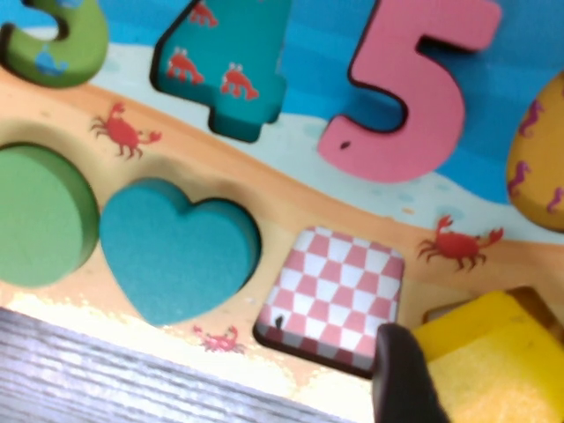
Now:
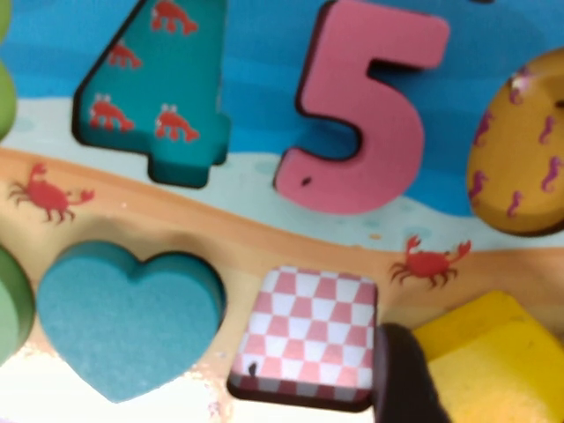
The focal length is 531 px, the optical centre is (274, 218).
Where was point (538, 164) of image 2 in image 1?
out of view
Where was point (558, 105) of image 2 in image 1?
out of view
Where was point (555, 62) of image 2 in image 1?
out of view
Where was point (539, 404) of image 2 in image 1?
moved
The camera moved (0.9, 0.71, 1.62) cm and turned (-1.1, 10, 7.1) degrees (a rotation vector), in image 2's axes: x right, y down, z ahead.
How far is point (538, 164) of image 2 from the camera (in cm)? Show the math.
Match in image 1: out of view, so can't triangulate
Depth ~ 11.4 cm
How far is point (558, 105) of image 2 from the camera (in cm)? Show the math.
Match in image 1: out of view, so can't triangulate
Depth ~ 11.0 cm
